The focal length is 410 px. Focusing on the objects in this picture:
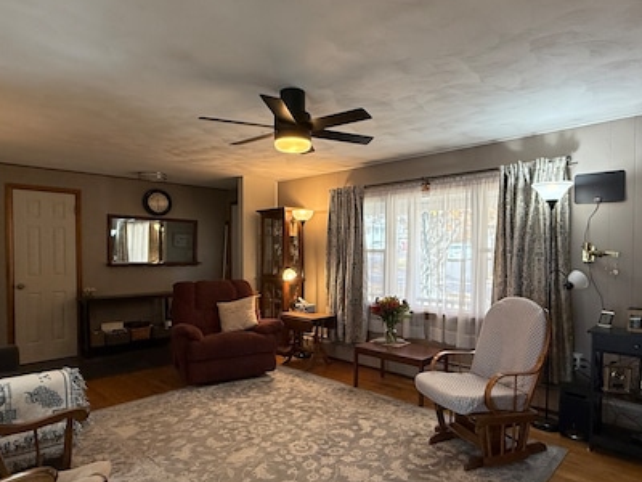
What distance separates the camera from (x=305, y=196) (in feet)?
19.0

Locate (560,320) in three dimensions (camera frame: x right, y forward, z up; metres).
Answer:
(2.05, 3.29, -0.68)

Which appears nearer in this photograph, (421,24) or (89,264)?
(421,24)

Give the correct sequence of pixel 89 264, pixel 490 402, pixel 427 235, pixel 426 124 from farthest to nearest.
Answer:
pixel 89 264 → pixel 427 235 → pixel 426 124 → pixel 490 402

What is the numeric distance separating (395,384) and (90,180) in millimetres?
4898

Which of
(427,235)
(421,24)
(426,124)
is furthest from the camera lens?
(427,235)

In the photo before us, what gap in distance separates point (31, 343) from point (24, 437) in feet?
11.3

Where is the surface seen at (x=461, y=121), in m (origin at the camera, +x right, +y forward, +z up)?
(1.16, 3.30, 0.97)

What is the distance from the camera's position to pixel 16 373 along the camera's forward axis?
309 cm

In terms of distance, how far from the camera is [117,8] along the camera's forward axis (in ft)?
6.26

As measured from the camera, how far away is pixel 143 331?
598cm

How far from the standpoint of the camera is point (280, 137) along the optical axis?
8.73 feet

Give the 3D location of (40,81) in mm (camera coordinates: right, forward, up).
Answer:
(-1716, 2701, 978)

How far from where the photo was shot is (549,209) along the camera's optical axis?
11.0ft

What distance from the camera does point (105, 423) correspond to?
328cm

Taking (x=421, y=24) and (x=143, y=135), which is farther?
(x=143, y=135)

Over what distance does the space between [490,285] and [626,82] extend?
199 centimetres

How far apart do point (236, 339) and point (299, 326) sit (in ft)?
2.88

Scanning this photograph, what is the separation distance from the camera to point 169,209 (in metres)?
6.60

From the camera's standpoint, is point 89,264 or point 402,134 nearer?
point 402,134

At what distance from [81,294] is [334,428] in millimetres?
4291

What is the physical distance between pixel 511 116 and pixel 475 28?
1.40m

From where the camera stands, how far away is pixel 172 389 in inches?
160
